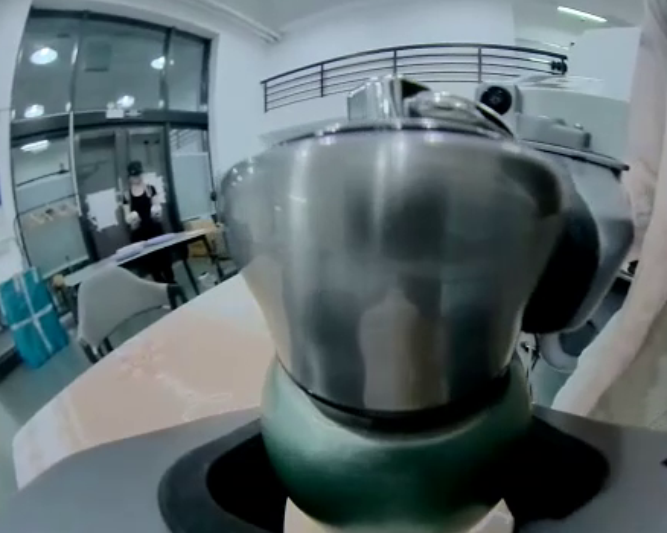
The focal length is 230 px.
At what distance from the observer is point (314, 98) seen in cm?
451.9

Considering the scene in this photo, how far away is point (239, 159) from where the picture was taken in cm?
488.7

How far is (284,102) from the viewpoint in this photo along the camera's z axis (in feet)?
15.927

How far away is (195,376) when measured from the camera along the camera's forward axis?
1.031 feet

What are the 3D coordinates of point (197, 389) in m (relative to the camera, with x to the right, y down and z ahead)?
(-0.201, 0.164, 0.291)

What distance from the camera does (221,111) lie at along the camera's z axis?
4.294 m

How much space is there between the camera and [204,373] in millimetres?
320

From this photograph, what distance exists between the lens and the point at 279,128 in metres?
5.027

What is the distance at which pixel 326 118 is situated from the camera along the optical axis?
14.804 feet

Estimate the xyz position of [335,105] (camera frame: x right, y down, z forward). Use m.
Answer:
(-0.095, -3.288, 4.351)

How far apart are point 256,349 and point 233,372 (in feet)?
0.176
